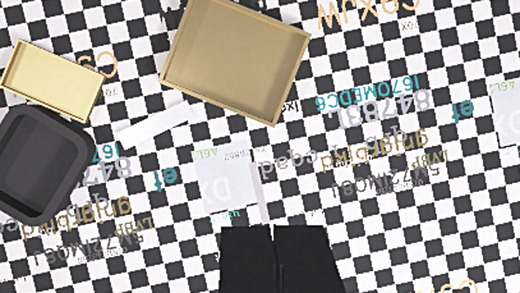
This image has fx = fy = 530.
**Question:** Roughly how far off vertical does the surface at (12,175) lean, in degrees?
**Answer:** 90

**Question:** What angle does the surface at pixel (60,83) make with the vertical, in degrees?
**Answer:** 90

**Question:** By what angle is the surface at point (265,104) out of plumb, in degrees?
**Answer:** 90

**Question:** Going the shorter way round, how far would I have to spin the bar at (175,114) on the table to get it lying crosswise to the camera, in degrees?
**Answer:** 25

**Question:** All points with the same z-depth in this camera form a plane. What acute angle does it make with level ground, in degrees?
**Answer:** 7

